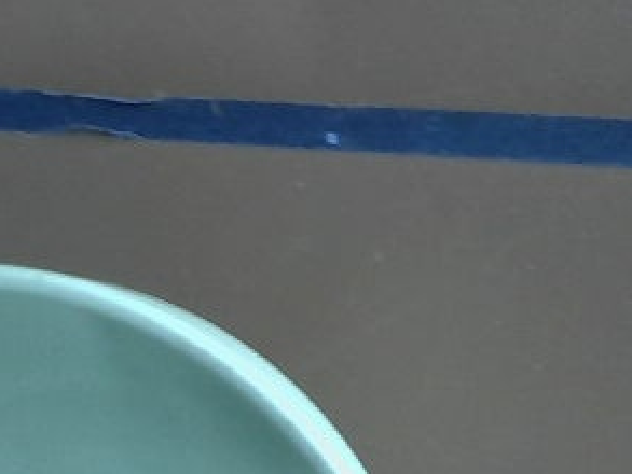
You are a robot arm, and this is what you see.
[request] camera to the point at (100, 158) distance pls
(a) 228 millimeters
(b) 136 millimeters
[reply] (a)
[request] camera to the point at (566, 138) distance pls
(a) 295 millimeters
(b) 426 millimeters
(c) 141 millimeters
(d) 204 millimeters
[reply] (d)
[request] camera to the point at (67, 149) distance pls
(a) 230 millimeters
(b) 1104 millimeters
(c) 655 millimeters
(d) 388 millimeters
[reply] (a)
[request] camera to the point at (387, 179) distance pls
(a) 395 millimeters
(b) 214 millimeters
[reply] (b)
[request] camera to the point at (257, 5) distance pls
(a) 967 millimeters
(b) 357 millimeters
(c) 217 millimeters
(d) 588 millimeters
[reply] (c)
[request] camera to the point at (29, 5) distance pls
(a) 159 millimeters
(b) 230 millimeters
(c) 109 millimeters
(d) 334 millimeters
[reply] (b)
